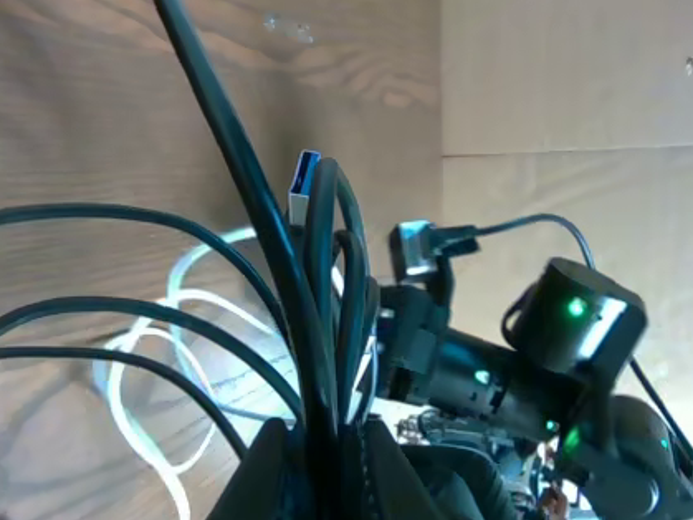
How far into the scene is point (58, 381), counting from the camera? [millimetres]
~287 mm
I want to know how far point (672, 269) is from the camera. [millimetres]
~816 mm
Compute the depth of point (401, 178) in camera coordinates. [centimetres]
~76.0 cm
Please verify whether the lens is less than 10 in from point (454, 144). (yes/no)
no
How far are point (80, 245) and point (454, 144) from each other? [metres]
~0.735 m
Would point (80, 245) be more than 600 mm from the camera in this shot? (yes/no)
no
